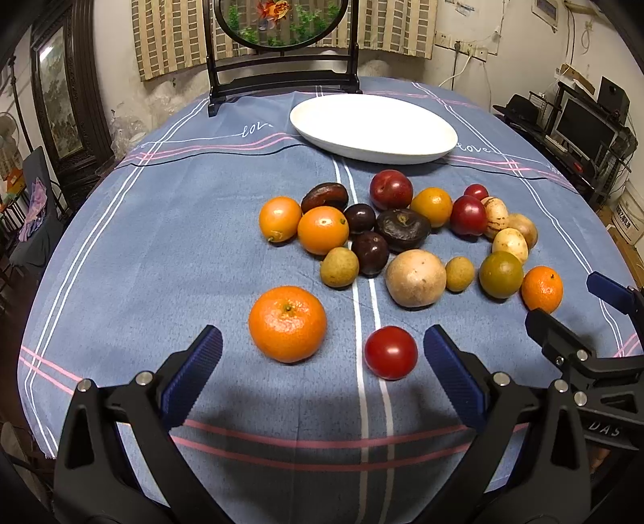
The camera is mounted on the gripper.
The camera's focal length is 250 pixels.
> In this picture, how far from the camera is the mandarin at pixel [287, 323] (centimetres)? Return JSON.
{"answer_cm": 12.5}
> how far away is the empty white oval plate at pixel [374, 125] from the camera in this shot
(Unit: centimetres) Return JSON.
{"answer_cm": 36.4}
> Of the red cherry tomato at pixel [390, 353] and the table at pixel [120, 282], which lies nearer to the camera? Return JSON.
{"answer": "red cherry tomato"}
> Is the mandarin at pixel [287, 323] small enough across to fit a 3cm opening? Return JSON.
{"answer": false}
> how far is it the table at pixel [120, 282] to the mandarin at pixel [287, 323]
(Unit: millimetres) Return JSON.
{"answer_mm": 180}
